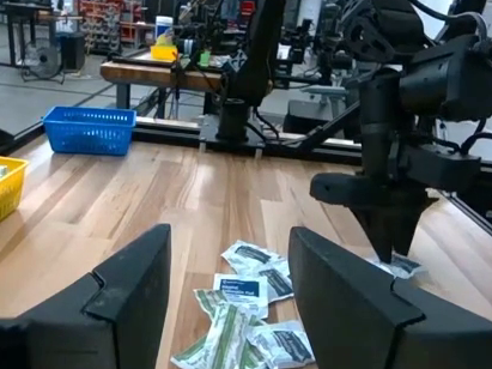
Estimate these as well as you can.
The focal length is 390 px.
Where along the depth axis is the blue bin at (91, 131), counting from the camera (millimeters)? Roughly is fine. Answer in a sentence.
The distance between the lens and the blue bin at (91, 131) is 659mm.
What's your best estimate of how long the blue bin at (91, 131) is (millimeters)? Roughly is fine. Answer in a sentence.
At full length, the blue bin at (91, 131) measures close to 142mm.
